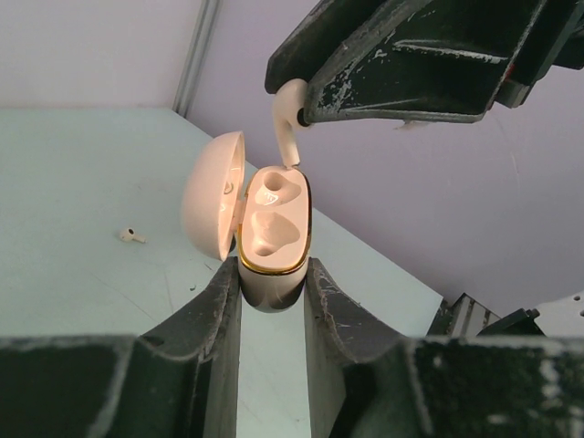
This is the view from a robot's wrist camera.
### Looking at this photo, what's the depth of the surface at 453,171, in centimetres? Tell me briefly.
The estimated depth of the surface at 453,171 from the camera is 67.1 centimetres.

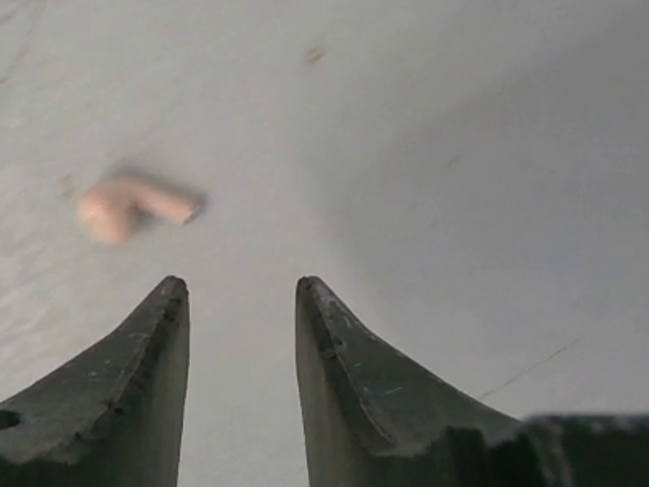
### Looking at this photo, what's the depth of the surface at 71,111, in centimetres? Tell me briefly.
The estimated depth of the surface at 71,111 from the camera is 18.0 centimetres.

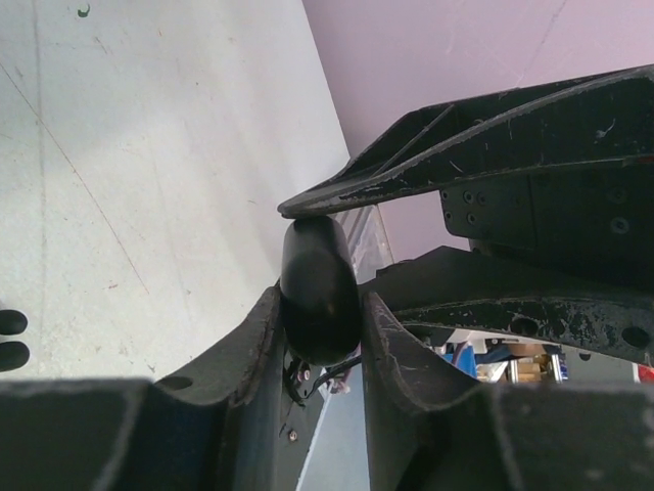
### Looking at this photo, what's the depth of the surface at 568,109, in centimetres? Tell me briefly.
The estimated depth of the surface at 568,109 from the camera is 12.0 centimetres.

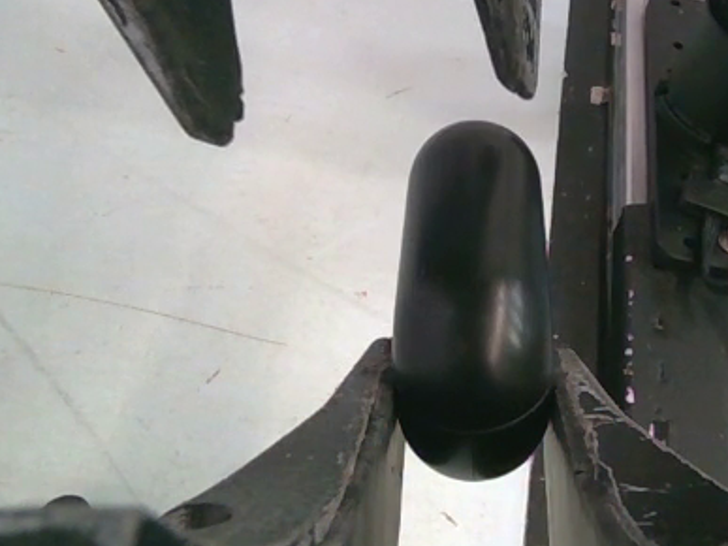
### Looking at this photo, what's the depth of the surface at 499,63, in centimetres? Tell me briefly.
The estimated depth of the surface at 499,63 from the camera is 12.3 centimetres.

